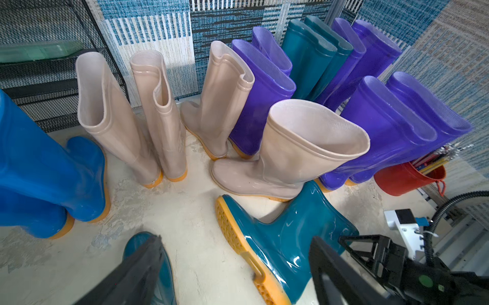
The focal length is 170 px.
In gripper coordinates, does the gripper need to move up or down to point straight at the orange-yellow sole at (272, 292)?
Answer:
Down.
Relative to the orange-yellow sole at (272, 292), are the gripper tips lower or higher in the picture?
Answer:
Higher.
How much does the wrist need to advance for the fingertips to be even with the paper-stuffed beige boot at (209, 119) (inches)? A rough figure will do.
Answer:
About 15in.
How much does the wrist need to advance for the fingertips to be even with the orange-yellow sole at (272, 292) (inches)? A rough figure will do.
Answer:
About 4in.
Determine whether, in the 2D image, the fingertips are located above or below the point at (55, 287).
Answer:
Above.
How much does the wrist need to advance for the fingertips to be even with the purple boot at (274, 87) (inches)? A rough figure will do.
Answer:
About 10in.
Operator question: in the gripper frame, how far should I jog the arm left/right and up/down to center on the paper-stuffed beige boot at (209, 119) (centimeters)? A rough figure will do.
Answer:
7cm to the left; 5cm down.
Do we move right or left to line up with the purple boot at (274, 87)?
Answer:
Right.
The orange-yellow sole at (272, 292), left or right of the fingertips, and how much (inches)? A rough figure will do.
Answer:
3in to the right.
